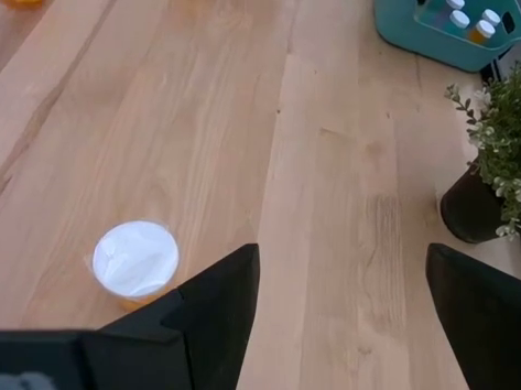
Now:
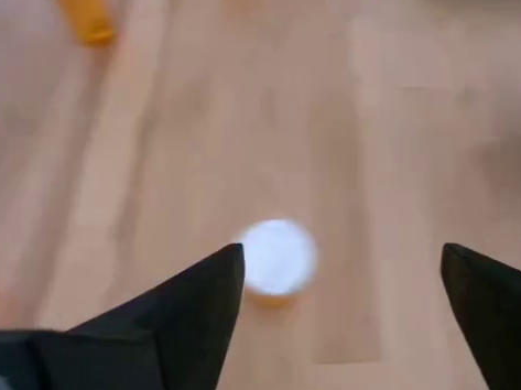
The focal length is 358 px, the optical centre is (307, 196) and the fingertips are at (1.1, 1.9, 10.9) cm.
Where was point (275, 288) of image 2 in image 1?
[130, 290]
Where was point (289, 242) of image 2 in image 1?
[160, 248]
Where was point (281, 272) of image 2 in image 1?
[141, 276]
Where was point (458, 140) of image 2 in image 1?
[358, 187]
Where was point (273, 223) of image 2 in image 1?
[149, 226]
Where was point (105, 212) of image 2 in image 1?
out of view
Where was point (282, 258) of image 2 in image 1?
[147, 262]
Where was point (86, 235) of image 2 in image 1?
out of view
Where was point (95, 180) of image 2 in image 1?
out of view
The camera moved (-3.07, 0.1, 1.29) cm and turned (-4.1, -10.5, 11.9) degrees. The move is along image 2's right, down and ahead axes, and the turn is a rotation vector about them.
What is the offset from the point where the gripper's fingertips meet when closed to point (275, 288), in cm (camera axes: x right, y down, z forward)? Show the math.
Match in image 1: (130, 290)
Lens distortion: small
Corrected for the turn = (130, 290) rotated by (4.1, 10.5, -11.9) degrees = (226, 283)
Shift in x = 226 - 275 = -49 px
Pixels from centre = 226 - 307 = -81 px
Depth = (focal length * move right - pixels from centre * move ahead) / shift = (358 * (-3.07) - (-81) * 1.29) / (-49) = (-1099.06 - (-104.49)) / (-49) = -994.57 / (-49) = 20.3 cm
Right of the camera = (x - centre x) * depth / focal length = (275 - 307) * 20.3 / 358 = -1.8 cm
Down from the camera = (y - centre y) * depth / focal length = (288 - 196) * 20.3 / 358 = 5.2 cm
Offset = (right, down, depth) - fingertips = (-1.8, 5.2, 20.3) - (1.1, 1.9, 10.9) = (-2.9, 3.3, 9.4) cm
If I closed now, would that point be between the fingertips? no
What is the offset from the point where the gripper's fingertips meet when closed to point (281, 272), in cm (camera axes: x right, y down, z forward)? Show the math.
Match in image 1: (141, 276)
Lens distortion: small
Corrected for the turn = (141, 276) rotated by (4.1, 10.5, -11.9) degrees = (232, 269)
Shift in x = 232 - 281 = -49 px
Pixels from centre = 232 - 307 = -75 px
Depth = (focal length * move right - pixels from centre * move ahead) / shift = (358 * (-3.07) - (-75) * 1.29) / (-49) = (-1099.06 - (-96.75)) / (-49) = -1002.31 / (-49) = 20.5 cm
Right of the camera = (x - centre x) * depth / focal length = (281 - 307) * 20.5 / 358 = -1.5 cm
Down from the camera = (y - centre y) * depth / focal length = (272 - 196) * 20.5 / 358 = 4.4 cm
Offset = (right, down, depth) - fingertips = (-1.5, 4.4, 20.5) - (1.1, 1.9, 10.9) = (-2.6, 2.5, 9.6) cm
If I closed now, would that point be between the fingertips? no
